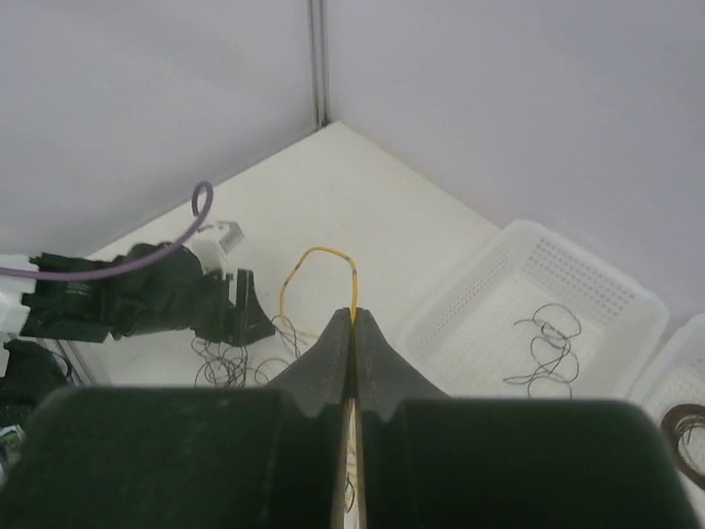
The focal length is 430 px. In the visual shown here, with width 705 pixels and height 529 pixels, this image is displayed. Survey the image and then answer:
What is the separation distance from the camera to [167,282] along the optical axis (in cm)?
45.8

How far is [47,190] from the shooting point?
0.733m

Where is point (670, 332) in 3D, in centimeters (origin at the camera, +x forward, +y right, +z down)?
(64.8, 48.2, 9.4)

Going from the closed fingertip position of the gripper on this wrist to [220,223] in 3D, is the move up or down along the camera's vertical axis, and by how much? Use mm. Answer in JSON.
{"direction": "up", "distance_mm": 78}

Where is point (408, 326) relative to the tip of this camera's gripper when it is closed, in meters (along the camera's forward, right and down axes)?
(0.451, 0.077, 0.061)

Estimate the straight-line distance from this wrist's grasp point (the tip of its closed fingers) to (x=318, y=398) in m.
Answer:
0.077

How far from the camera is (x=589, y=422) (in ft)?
0.103

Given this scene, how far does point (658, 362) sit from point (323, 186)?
65.6 cm

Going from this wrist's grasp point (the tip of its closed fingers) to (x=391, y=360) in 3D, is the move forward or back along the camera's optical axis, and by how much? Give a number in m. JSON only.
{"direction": "back", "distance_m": 0.055}

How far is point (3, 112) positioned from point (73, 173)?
5.40 inches

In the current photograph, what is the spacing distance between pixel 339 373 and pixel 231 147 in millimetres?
953

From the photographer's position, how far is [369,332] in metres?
0.115

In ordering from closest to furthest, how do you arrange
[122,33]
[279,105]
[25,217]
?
[122,33]
[25,217]
[279,105]

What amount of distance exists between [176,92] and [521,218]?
2.225 feet

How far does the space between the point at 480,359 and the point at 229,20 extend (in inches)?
29.06

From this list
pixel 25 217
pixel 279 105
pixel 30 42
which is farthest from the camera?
pixel 279 105

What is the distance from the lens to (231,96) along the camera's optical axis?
0.872m

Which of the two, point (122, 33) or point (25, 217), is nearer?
point (122, 33)

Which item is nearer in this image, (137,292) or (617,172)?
(137,292)

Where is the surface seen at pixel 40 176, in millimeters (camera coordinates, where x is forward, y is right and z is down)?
(711, -524, -156)

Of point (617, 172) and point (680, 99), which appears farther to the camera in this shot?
point (617, 172)

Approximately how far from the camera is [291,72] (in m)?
0.938

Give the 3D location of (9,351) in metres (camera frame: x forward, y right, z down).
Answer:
(0.506, -0.410, 0.096)

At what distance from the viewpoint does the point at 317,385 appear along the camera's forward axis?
0.079m

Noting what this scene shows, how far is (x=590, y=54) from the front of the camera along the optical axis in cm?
55.4

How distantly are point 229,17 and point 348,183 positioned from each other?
1.234 feet

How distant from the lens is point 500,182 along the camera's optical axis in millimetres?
781
